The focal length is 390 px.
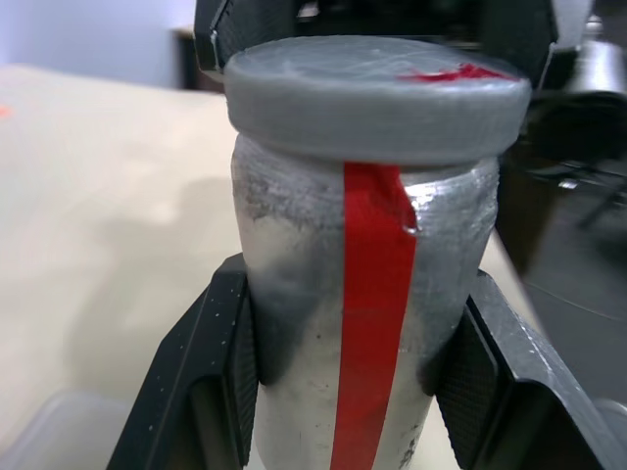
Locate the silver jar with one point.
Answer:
(294, 333)

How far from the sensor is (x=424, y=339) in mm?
65

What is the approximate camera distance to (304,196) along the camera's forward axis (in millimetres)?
56

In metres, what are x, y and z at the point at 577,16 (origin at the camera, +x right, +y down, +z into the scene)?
(0.044, -0.037, 0.062)

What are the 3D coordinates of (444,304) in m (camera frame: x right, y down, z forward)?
(0.021, 0.011, 0.062)

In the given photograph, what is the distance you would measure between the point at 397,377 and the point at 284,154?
0.04 m

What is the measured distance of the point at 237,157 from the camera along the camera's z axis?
6.3 cm

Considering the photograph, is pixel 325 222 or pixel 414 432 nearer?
pixel 325 222

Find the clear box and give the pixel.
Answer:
[55,431]

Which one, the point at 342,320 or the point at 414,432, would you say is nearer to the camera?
the point at 342,320

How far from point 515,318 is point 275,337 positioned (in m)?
0.04

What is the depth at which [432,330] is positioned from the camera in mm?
64

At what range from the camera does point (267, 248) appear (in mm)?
62

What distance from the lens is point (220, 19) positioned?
67 mm

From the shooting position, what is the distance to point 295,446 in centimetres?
8.1

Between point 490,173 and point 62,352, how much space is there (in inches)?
9.76

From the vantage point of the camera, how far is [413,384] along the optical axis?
2.77 inches
